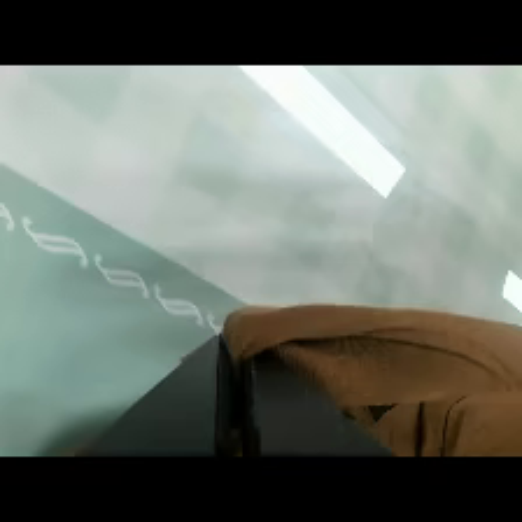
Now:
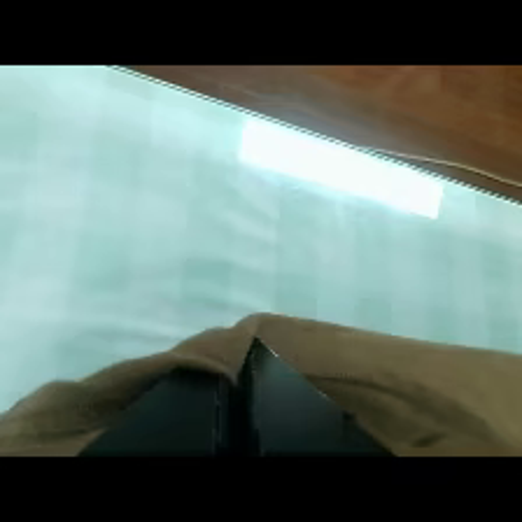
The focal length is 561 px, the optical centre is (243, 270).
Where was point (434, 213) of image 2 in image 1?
out of view
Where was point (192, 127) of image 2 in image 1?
out of view
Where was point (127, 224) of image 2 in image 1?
out of view
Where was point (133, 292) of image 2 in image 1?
out of view
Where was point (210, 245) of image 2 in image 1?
out of view
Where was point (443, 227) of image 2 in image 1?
out of view
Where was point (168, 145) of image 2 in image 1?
out of view
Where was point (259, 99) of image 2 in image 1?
out of view
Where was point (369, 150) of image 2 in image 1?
out of view
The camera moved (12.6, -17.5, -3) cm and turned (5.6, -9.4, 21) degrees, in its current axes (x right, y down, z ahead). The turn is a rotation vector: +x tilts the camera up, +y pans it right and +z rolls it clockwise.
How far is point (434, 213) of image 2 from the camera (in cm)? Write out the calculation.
In image 1: out of view, so can't triangulate
Depth by eye: about 54.2 cm
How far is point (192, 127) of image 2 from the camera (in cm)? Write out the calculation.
In image 1: out of view, so can't triangulate
Depth by eye: about 44.9 cm
